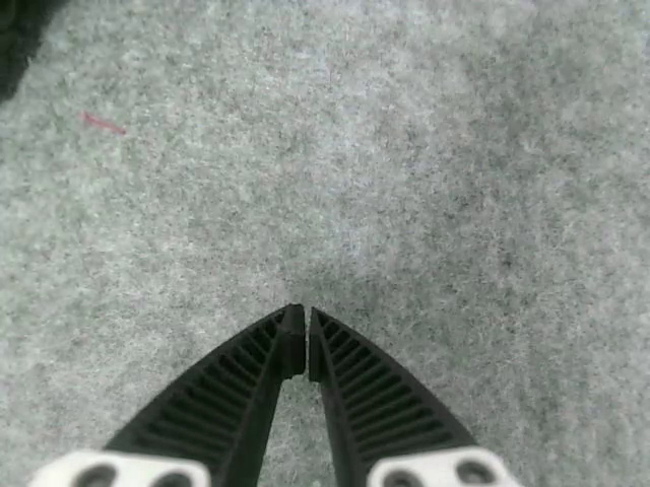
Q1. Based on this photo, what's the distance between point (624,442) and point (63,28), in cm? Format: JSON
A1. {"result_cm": 21.2}

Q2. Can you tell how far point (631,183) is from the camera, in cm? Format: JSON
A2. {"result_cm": 14.2}

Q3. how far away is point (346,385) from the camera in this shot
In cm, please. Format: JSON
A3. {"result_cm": 10.2}

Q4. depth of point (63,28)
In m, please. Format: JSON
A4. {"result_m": 0.145}

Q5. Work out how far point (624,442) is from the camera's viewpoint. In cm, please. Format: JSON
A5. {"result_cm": 13.2}

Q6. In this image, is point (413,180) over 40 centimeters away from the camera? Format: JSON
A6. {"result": false}

